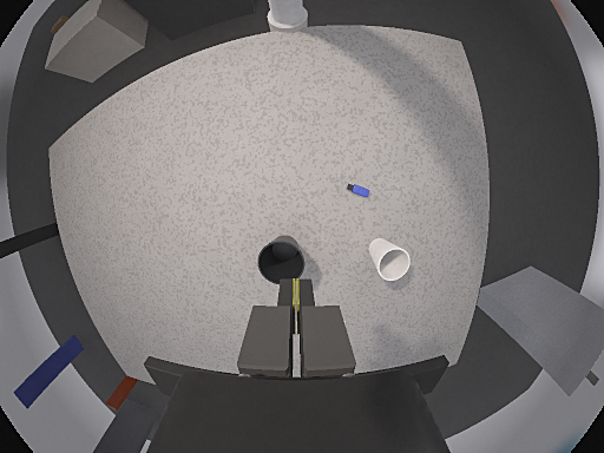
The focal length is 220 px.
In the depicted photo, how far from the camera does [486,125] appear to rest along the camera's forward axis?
0.93 meters

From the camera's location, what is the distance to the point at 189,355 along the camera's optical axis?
555mm

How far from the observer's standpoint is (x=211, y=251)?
1.533 feet

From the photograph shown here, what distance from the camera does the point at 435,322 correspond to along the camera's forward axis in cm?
51.3

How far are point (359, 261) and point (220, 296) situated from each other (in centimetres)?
34.4

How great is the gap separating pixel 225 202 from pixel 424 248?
46.1 centimetres

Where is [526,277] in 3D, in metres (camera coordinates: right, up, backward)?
(1.790, -0.409, -1.041)

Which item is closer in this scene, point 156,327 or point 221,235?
point 221,235

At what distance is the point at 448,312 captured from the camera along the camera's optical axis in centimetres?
50.5

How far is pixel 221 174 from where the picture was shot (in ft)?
1.40

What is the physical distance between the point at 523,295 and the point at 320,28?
1.84 meters

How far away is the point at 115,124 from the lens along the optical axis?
392mm

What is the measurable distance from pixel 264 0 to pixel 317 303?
1.56 metres

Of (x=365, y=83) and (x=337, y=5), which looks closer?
(x=365, y=83)

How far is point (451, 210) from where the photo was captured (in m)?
0.44

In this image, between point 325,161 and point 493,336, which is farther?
point 493,336

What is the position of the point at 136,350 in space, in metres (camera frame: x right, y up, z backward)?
(-0.639, -0.480, -0.573)

